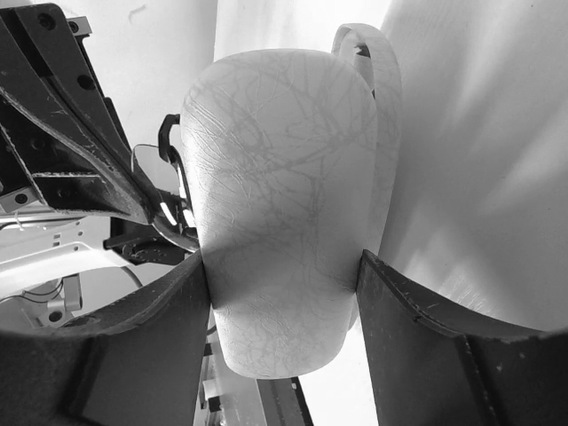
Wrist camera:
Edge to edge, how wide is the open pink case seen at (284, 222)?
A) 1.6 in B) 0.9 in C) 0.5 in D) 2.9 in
D) 2.9 in
